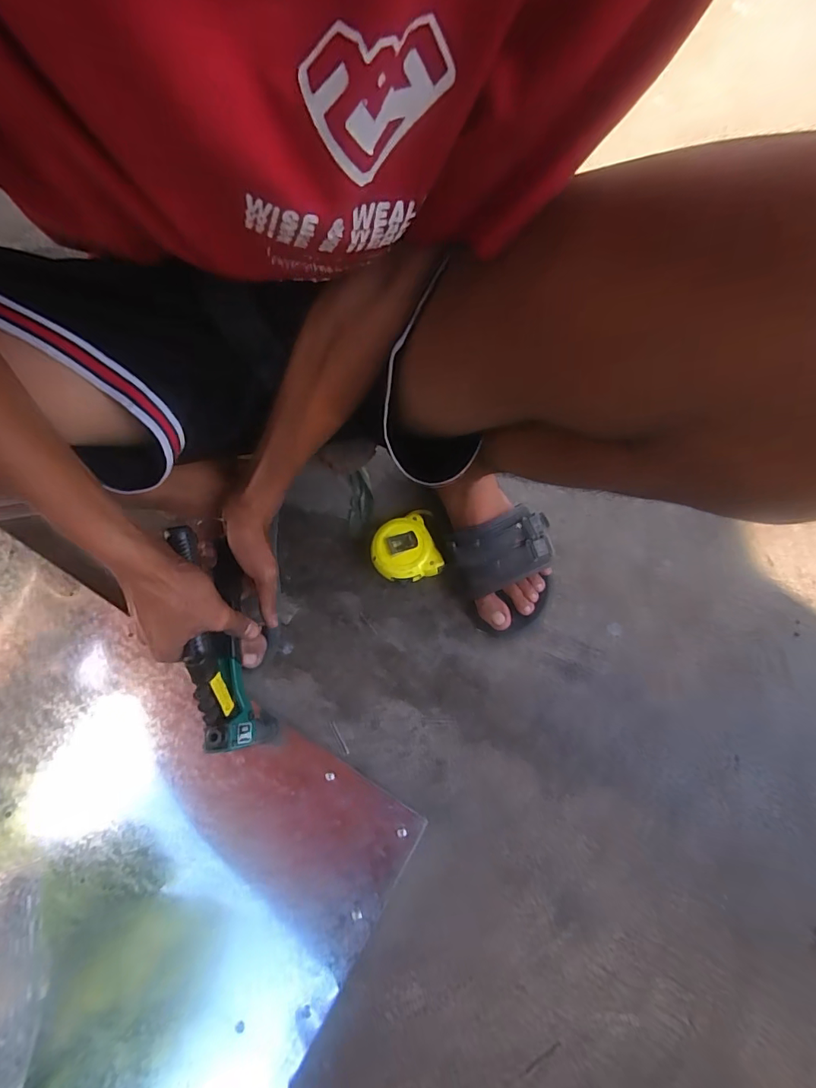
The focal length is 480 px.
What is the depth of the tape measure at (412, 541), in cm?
58.0
